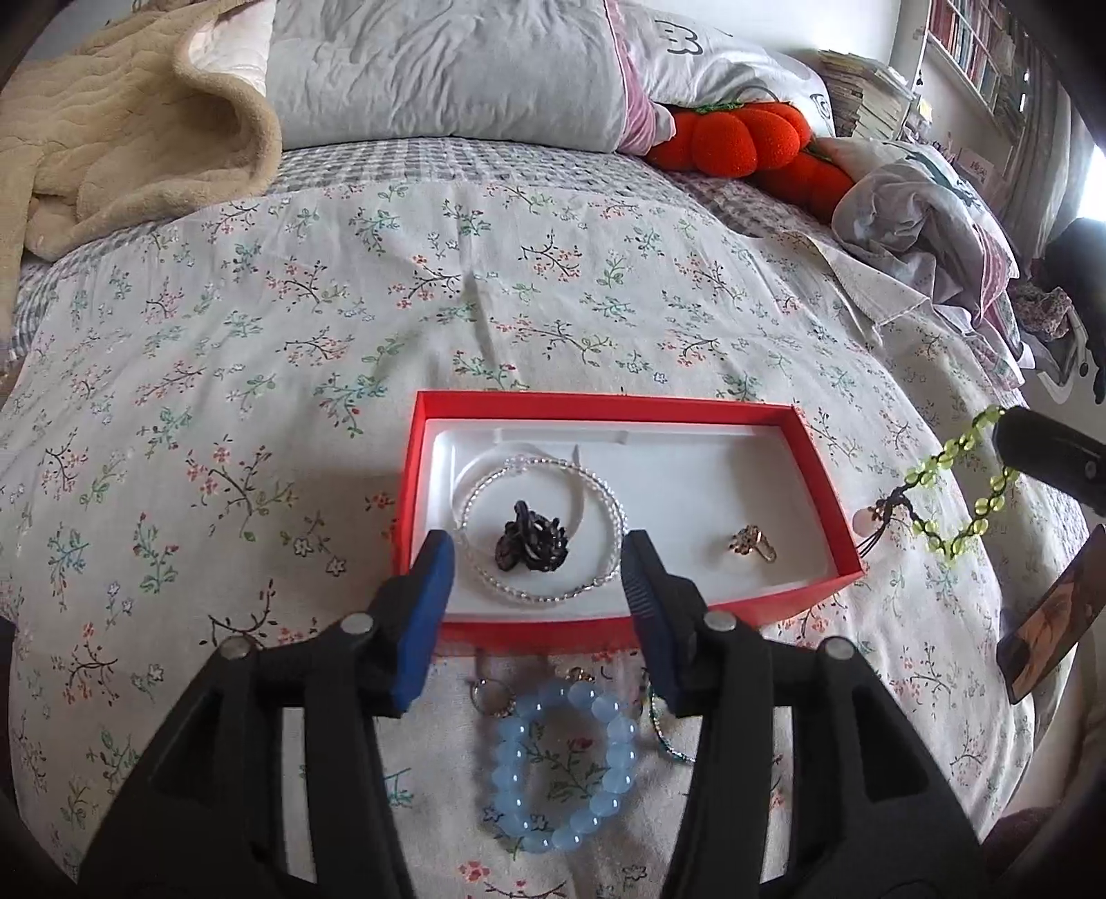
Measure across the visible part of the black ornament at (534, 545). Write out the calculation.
True size ≈ 2.3 cm
Endpoints: (504, 531), (564, 560)
Apparent size = √((564 - 504)² + (560 - 531)²) = 67 px
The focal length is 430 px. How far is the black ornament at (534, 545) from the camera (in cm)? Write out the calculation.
Depth = focal length × true size / apparent size = 430 × 2.3 / 67 = 14.8 cm
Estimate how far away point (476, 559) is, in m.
0.146
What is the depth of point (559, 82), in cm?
45.6
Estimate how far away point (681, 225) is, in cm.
39.5
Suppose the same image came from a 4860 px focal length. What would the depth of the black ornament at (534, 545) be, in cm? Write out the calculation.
Depth = focal length × true size / apparent size = 4860 × 2.3 / 67 = 166.8 cm
